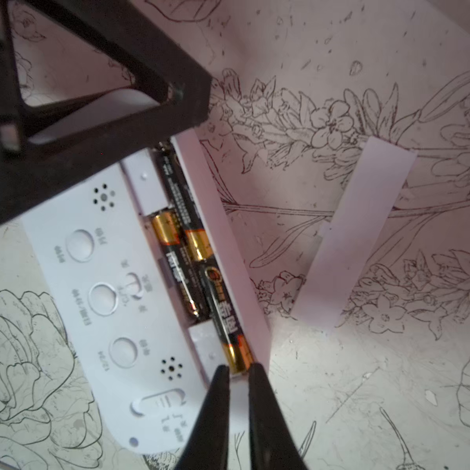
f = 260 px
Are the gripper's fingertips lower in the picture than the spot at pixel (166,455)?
no
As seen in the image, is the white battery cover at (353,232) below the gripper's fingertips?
no
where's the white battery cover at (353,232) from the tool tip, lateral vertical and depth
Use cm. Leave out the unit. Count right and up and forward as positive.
(+5.7, +2.7, +5.7)
